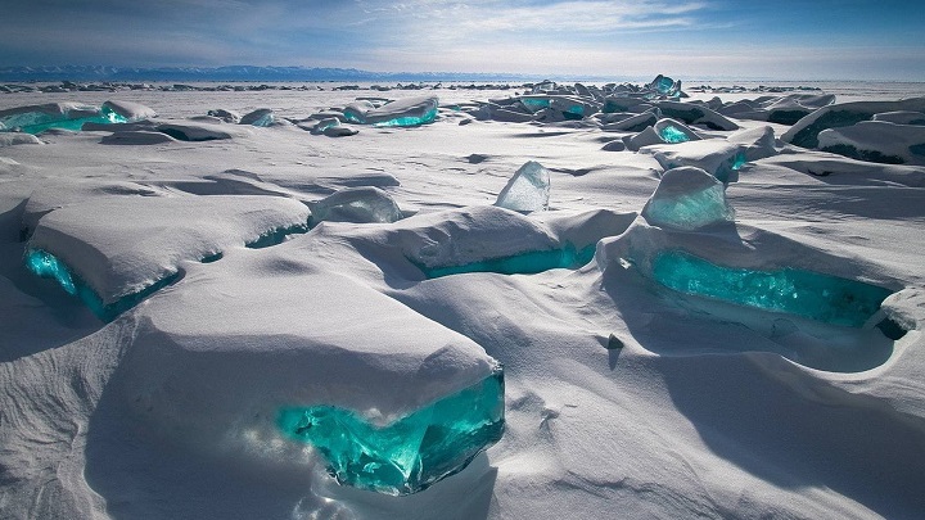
(1) Give me the longest visible dimension of the transparent ice shard located at (772, 289). Report lengths in centimeters.
Solution: 99
(2) Report the point-to-point distance between the transparent ice shard located at (772, 289) and the blue-green ice located at (404, 439). Report lengths in centimeters.
Solution: 185
(3) How far does the blue-green ice located at (404, 439) lie from the point of view of this shot in centimeters?
Solution: 164
